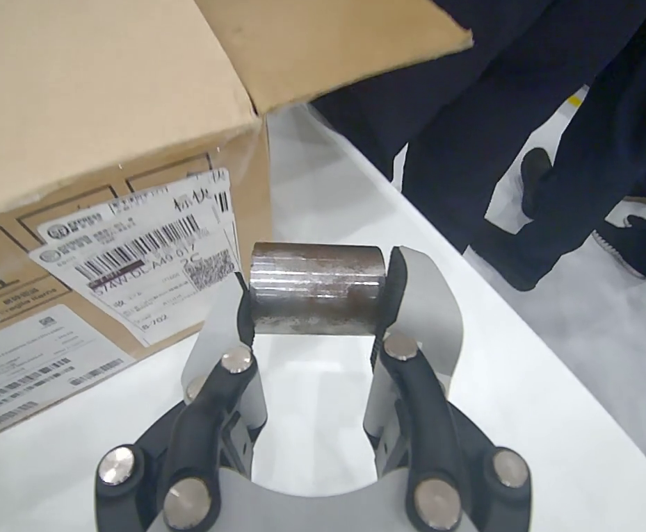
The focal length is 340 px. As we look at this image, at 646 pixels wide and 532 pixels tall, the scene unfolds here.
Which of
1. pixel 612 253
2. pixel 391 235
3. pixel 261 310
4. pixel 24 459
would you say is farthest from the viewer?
pixel 612 253

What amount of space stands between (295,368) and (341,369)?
34 mm

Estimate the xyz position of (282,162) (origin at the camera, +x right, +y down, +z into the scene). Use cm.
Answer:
(-4.2, -10.3, 33.9)

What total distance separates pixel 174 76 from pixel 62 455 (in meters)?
0.23

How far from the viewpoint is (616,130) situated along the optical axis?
1.790 feet

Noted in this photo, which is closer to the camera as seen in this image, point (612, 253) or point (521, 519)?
point (521, 519)

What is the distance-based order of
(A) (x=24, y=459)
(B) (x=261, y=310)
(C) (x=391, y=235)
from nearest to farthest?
1. (B) (x=261, y=310)
2. (A) (x=24, y=459)
3. (C) (x=391, y=235)

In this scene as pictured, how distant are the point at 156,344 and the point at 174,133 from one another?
0.534 feet

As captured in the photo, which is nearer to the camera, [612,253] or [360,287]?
[360,287]

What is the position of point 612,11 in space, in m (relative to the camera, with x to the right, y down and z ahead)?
(0.222, -0.195, 0.223)

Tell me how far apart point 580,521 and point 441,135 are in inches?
14.95

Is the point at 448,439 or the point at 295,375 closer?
the point at 448,439

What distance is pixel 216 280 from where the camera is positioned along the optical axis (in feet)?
0.68

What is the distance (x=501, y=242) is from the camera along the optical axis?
0.96m

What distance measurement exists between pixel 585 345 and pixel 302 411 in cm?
103.6

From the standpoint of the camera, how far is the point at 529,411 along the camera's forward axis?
0.777ft

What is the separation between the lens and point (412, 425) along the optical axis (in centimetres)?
6.9

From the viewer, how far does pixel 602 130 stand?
0.58m

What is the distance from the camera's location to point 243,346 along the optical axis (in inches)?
3.61

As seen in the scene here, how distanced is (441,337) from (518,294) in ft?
3.44

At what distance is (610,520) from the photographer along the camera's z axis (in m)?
0.20

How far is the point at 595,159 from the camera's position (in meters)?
0.62

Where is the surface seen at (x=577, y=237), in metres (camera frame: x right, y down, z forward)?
(0.618, -0.065, 0.776)
